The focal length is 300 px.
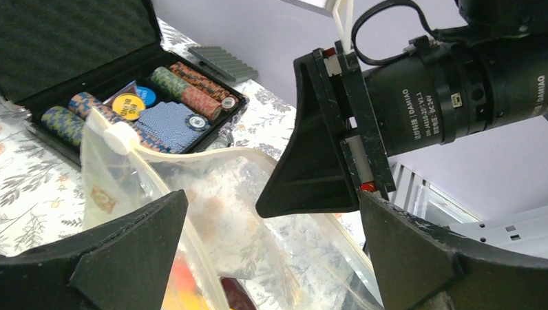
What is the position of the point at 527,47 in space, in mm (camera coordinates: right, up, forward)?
(121, 51, 140)

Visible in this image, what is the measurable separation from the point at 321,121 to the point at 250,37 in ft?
1.902

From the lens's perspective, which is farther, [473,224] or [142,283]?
[473,224]

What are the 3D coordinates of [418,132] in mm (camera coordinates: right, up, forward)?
(79, 12, 161)

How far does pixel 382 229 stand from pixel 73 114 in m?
0.461

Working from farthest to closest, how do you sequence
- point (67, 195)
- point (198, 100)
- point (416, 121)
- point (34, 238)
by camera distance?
point (198, 100) → point (67, 195) → point (34, 238) → point (416, 121)

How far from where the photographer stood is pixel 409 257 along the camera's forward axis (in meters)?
0.093

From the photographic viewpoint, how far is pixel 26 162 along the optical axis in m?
0.403

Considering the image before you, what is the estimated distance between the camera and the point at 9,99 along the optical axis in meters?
0.395

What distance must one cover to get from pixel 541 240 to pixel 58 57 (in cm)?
66.2

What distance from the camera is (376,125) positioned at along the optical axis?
15.5cm

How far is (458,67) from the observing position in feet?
0.492

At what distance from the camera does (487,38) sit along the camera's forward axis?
0.454 ft

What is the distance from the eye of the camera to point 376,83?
16.5cm

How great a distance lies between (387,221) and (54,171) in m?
0.458

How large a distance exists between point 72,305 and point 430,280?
91 millimetres

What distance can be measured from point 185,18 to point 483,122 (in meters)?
0.752

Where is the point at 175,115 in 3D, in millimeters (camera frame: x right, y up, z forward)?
(-169, 68, 513)

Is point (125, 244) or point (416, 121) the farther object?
point (416, 121)

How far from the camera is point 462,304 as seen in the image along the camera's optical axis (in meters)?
0.067

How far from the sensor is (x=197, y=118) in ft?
1.713

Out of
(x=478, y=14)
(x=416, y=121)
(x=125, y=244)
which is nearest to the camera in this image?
(x=125, y=244)

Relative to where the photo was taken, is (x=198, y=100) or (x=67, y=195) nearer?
(x=67, y=195)
